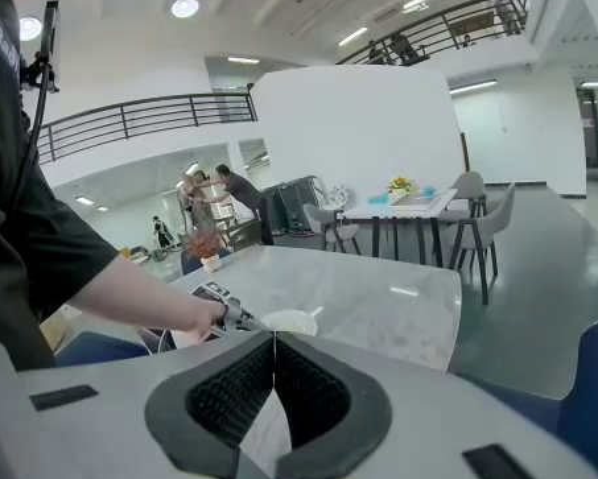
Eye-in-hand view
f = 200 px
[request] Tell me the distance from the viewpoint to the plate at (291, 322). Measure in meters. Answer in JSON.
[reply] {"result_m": 0.49}
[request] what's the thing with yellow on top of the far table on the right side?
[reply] It's a small arrangement of yellow flowers.
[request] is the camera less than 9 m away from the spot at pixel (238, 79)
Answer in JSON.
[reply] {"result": true}
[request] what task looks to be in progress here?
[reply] Someone is using a handheld gripper device to handle a white dish on the table.
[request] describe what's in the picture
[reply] A gripper-mounted view of a large indoor space with a marble-look table, a person's arm holding a device near a white dish, a second table with grey chairs, and people standing in the background.
